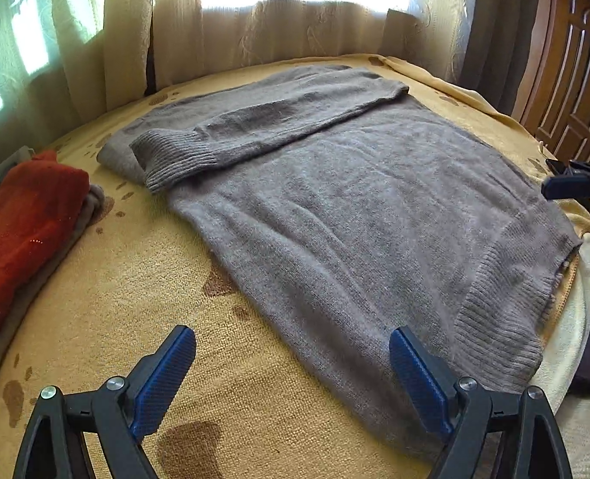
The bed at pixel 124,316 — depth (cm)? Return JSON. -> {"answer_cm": 14.2}
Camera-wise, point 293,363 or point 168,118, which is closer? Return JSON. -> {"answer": "point 293,363"}
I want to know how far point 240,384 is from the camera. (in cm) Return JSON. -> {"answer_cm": 12.0}
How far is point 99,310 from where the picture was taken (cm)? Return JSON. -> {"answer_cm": 14.3}
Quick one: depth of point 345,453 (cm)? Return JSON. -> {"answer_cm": 9.6}
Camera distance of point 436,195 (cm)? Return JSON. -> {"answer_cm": 20.4}
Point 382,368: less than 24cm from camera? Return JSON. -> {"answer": true}
